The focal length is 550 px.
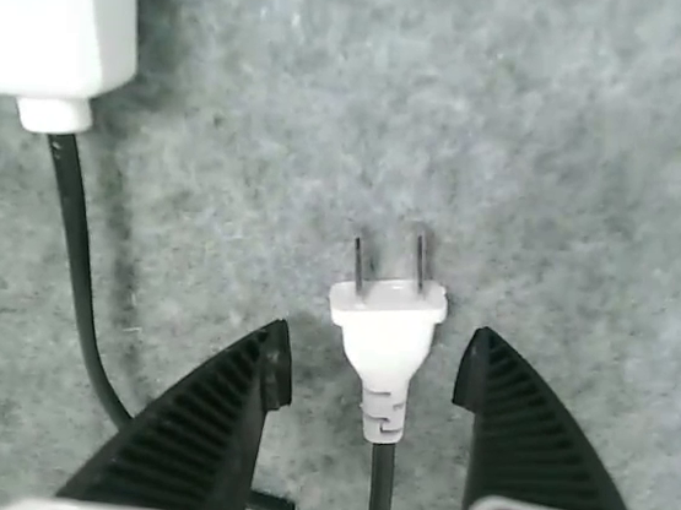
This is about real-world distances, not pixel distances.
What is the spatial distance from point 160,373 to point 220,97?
0.230ft

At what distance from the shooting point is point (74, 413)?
0.468 ft

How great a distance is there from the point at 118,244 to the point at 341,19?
0.219 feet

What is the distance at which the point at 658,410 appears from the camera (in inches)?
5.55

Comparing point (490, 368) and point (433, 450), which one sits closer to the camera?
point (490, 368)

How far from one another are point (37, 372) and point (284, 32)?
10.2 centimetres

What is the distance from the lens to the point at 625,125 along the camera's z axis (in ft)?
0.35

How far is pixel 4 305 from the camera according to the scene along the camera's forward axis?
12.8cm

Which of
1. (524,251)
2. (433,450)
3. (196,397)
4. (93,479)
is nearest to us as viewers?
(93,479)

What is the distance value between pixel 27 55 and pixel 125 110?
2.4 centimetres

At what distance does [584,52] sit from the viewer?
0.10m

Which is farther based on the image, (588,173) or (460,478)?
(460,478)

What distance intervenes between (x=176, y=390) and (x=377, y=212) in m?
0.05

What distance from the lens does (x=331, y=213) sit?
0.12 metres

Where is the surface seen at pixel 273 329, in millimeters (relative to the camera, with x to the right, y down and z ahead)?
(-15, 16, 121)

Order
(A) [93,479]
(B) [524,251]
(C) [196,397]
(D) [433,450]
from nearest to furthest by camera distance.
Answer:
(A) [93,479], (C) [196,397], (B) [524,251], (D) [433,450]

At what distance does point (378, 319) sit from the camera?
117mm

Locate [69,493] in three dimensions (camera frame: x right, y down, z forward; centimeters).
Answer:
(-3.8, 3.3, 7.6)

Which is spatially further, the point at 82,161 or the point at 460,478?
the point at 460,478

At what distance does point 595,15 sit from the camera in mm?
99

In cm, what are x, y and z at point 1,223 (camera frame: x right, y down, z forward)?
(-7.3, -0.7, 11.8)

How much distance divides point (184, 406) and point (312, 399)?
0.160ft

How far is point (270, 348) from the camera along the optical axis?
0.376ft
